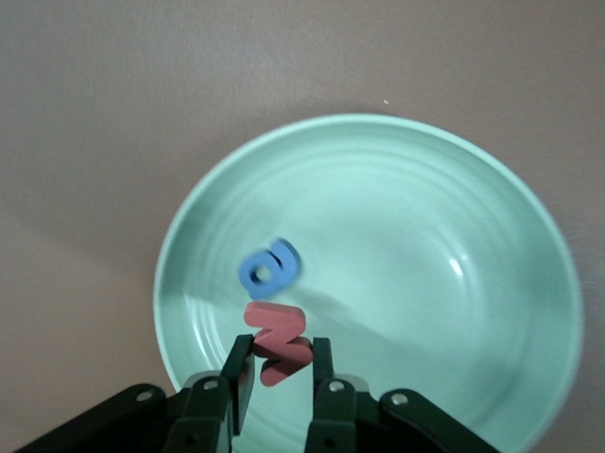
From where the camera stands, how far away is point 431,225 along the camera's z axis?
181 mm

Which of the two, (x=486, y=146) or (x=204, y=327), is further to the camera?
(x=204, y=327)

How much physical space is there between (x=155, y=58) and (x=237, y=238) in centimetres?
10.2

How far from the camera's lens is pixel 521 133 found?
0.172 meters

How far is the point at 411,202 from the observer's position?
18.0cm

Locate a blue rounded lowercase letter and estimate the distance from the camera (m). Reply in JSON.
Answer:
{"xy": [270, 266], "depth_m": 0.190}

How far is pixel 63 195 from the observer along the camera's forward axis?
210 mm

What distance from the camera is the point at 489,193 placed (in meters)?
0.165

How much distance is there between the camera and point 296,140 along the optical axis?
0.550ft

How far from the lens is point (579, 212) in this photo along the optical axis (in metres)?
0.176

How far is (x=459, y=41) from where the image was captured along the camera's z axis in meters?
0.168

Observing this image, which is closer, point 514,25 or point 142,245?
point 514,25

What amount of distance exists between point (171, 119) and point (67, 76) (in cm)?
6.3

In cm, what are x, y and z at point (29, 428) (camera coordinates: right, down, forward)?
(-18.8, 13.5, 24.8)

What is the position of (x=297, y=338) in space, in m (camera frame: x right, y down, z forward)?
(-0.003, 0.045, 0.153)

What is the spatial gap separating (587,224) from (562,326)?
0.172 feet

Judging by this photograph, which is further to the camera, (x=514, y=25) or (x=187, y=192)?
(x=187, y=192)

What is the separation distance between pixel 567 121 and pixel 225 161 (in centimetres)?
16.0
